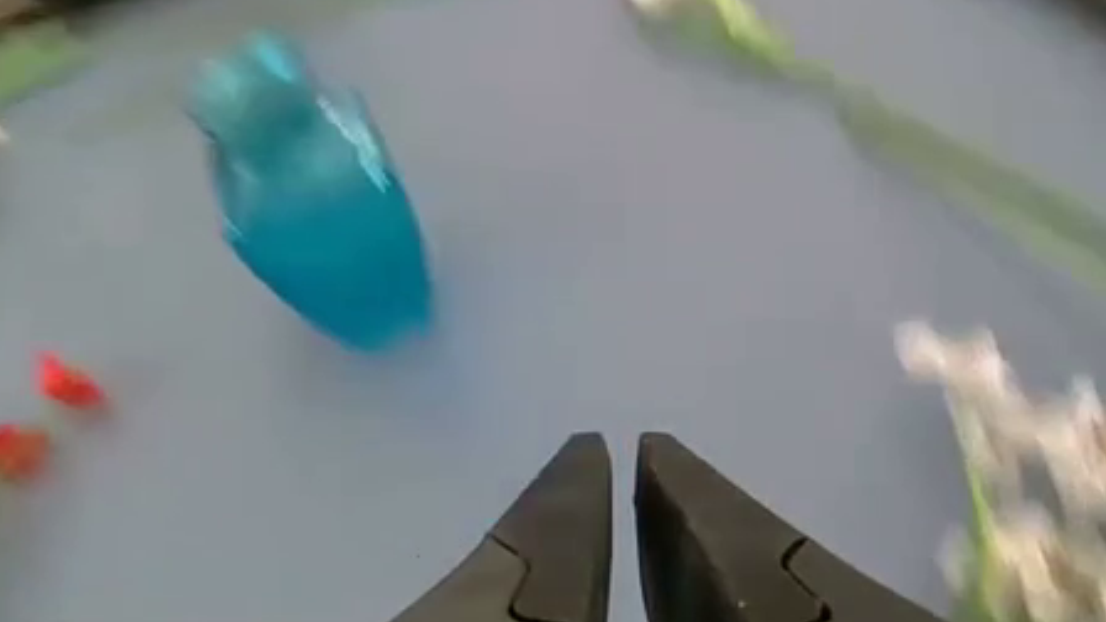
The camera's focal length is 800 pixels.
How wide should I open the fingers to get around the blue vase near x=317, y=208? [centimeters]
roughly 6.4 centimeters
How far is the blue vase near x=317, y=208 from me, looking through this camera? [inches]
Its depth is about 11.4 inches.
